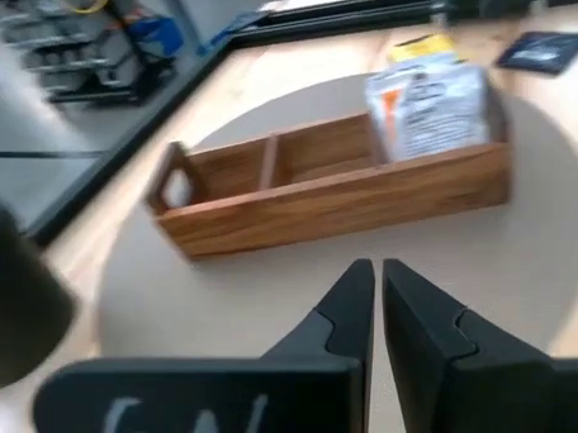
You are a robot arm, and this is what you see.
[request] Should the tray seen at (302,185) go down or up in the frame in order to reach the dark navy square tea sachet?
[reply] up
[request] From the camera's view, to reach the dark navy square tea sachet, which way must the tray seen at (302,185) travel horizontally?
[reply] right
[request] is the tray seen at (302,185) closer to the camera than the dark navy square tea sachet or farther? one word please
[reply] closer
